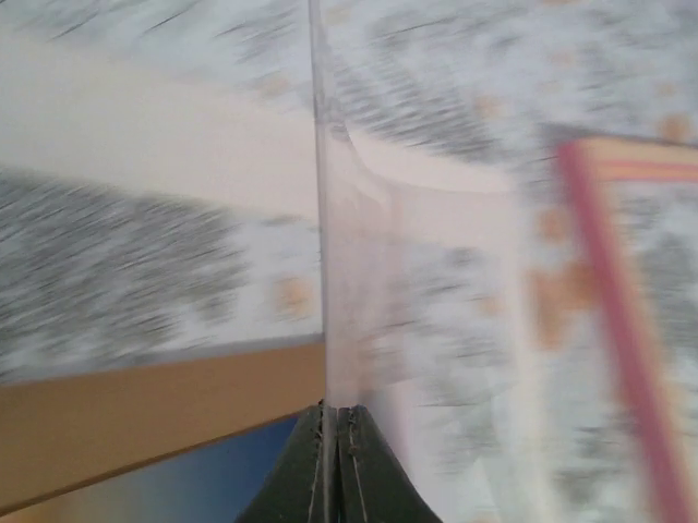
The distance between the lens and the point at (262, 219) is 18 centimetres.
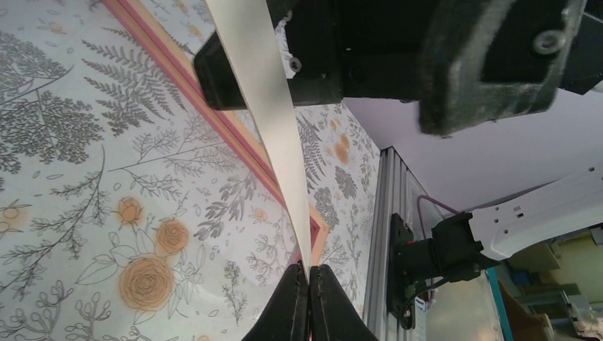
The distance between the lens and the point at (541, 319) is 149 centimetres.
